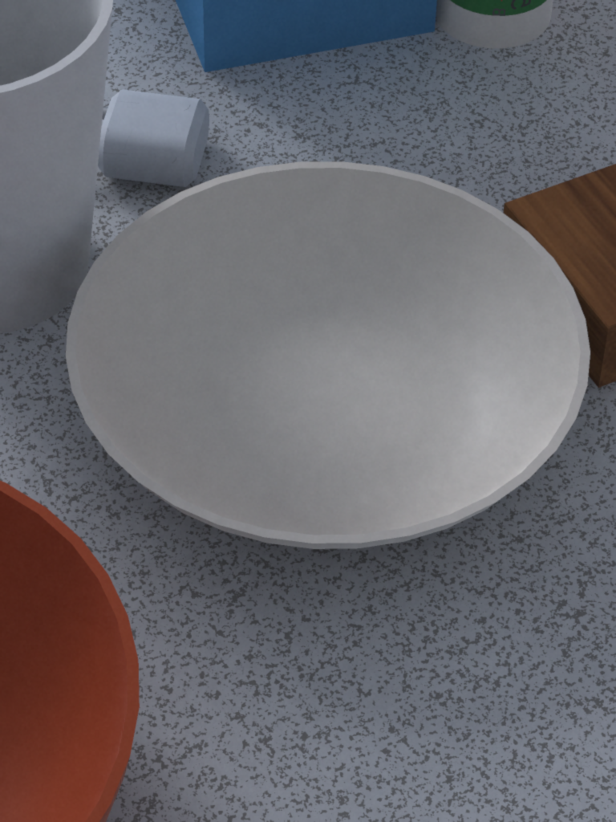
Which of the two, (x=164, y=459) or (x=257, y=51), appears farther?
(x=257, y=51)

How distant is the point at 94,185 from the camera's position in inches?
27.80

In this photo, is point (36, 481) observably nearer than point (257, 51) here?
Yes

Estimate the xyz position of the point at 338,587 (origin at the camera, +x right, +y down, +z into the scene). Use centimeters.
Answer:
(0.9, 5.1, 65.5)

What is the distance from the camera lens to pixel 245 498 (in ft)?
2.195

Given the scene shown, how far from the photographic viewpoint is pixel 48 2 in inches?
27.57

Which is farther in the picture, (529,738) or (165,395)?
(165,395)

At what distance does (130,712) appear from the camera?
56.6 cm

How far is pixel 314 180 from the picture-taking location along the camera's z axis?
72.5 cm

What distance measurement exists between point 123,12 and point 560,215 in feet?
0.665

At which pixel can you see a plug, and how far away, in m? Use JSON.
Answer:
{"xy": [153, 137], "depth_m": 0.754}

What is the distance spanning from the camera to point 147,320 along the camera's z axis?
2.310 ft

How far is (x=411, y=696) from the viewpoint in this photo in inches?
24.82

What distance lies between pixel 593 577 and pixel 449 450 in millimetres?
61

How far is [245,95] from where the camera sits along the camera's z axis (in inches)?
31.49

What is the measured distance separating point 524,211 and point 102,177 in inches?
5.87

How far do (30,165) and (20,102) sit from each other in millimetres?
28

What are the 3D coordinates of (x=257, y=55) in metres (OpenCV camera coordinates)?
(-0.018, -0.128, 0.809)
